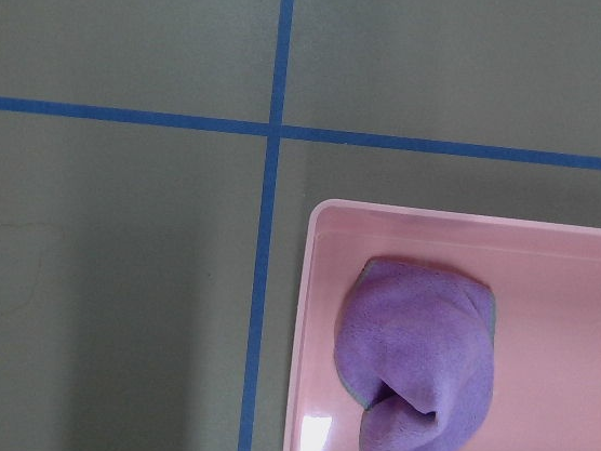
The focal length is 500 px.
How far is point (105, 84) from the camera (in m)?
0.389
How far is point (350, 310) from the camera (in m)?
0.366
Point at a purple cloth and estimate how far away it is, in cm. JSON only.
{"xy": [415, 335], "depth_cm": 32.2}
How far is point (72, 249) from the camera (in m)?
0.384
